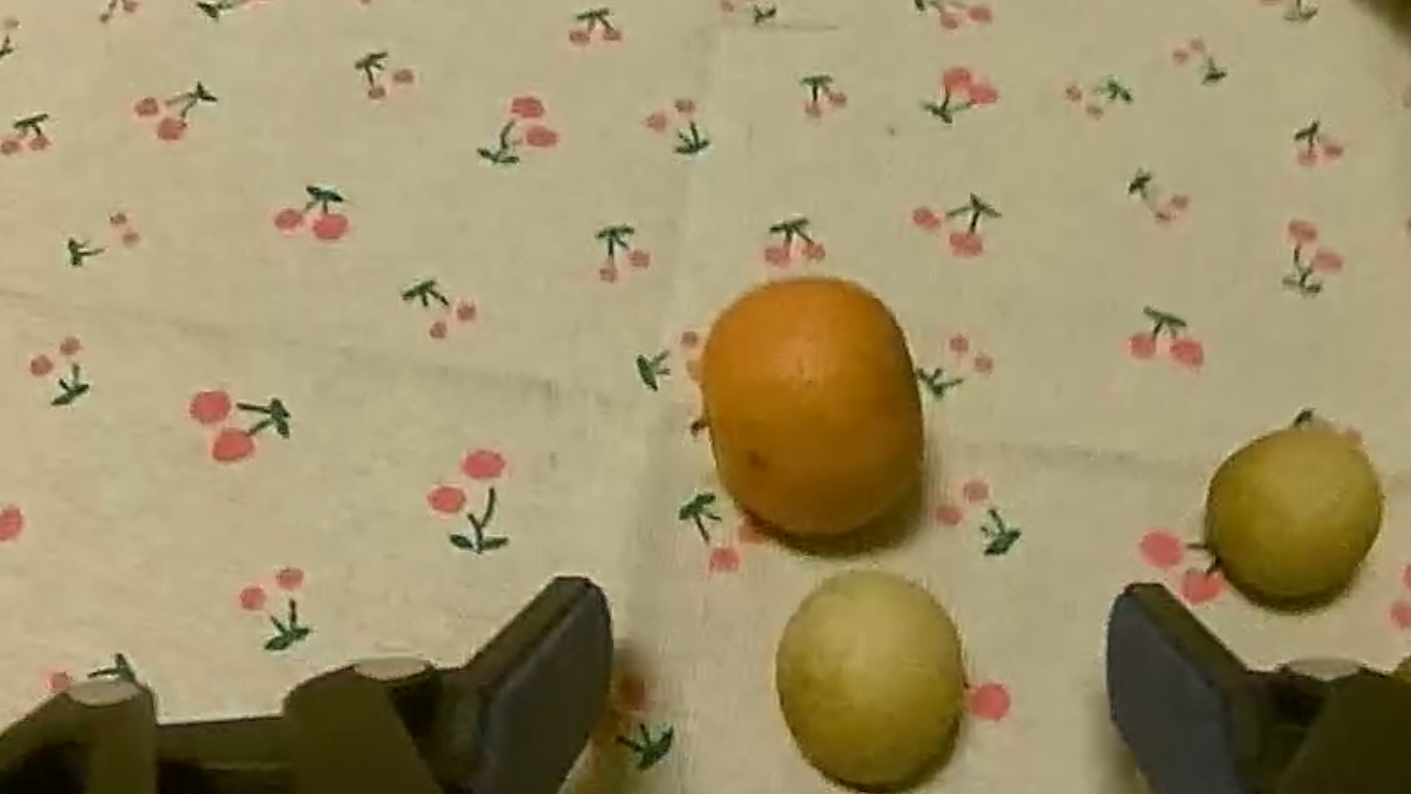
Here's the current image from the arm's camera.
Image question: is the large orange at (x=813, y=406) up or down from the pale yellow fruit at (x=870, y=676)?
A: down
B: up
B
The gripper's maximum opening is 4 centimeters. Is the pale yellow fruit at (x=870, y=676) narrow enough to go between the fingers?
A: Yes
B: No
A
